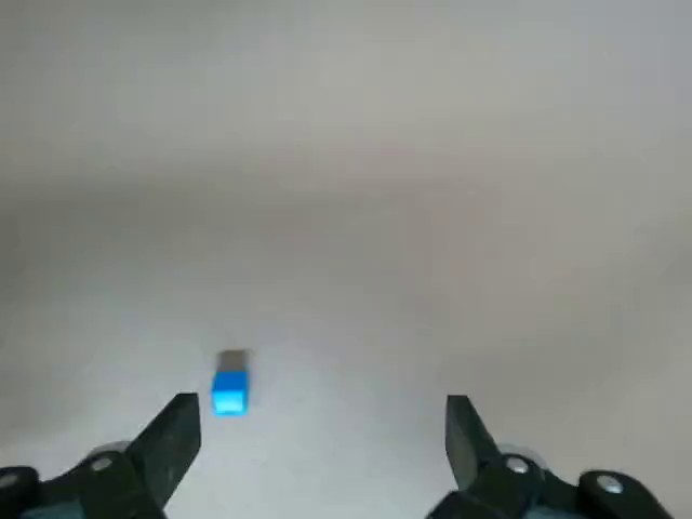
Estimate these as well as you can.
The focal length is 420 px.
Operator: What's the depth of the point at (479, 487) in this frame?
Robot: 8.7 cm.
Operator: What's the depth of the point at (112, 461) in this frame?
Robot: 9.8 cm.
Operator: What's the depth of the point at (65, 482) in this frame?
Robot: 9.6 cm.
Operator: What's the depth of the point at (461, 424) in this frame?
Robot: 11.8 cm.
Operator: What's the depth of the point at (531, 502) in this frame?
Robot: 8.4 cm.
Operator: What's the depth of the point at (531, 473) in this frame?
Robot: 9.2 cm.
